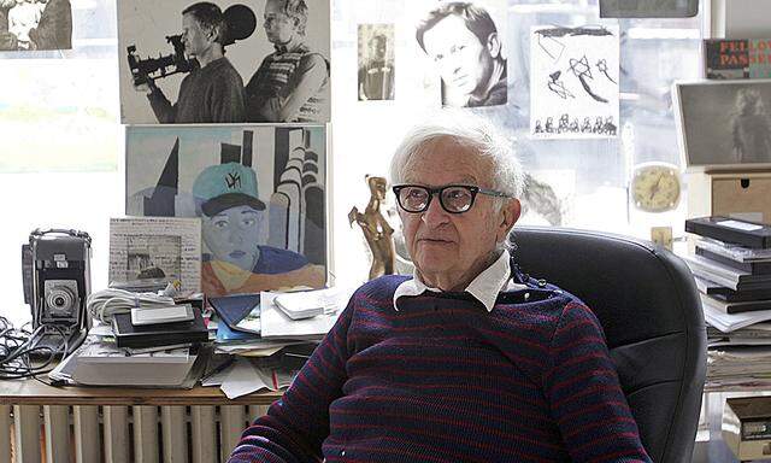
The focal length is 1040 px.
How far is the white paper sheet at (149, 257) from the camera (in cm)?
240.8
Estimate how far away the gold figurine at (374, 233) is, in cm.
237.9
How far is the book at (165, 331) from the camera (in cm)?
209.6
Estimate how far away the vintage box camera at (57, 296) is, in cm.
229.7
